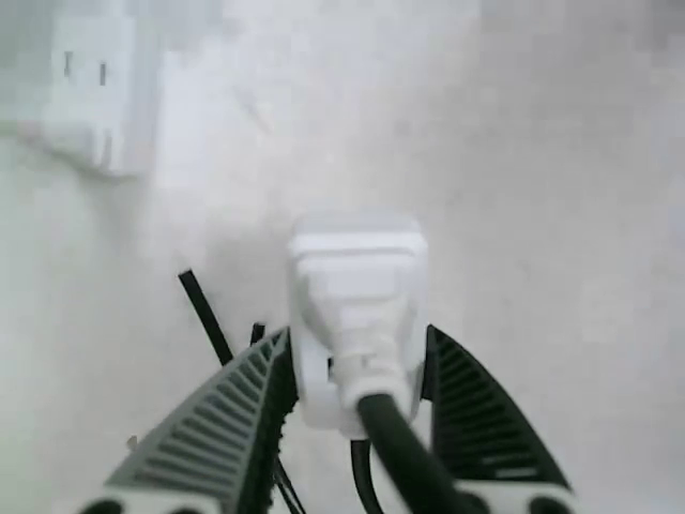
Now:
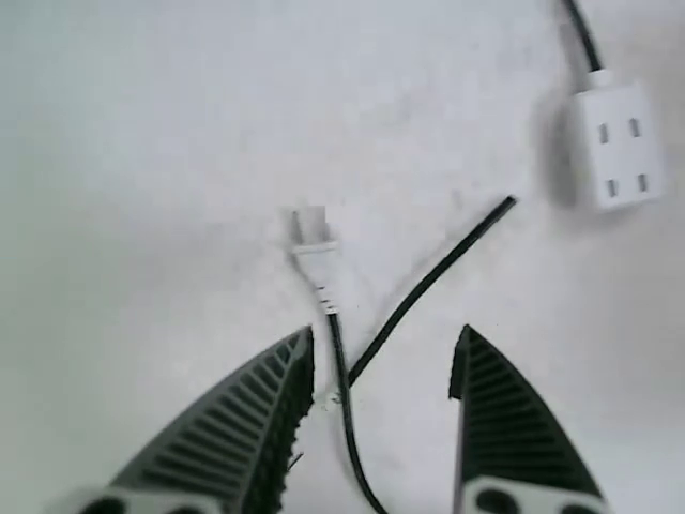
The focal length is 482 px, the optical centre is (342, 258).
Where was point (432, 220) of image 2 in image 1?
hidden
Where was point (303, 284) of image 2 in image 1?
hidden
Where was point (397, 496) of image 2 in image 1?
out of view
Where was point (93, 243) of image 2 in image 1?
out of view
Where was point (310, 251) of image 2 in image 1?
hidden
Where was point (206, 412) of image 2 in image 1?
on the gripper
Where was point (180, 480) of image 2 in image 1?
on the gripper
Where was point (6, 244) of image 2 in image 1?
out of view
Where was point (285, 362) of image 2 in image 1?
on the gripper
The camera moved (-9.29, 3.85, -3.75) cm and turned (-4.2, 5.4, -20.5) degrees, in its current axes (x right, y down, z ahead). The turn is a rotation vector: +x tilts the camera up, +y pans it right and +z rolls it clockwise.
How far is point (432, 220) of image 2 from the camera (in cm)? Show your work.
In image 1: hidden, so can't triangulate
Depth by eye: about 23.4 cm
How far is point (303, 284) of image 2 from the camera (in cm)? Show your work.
In image 1: hidden, so can't triangulate
Depth by eye: about 24.8 cm
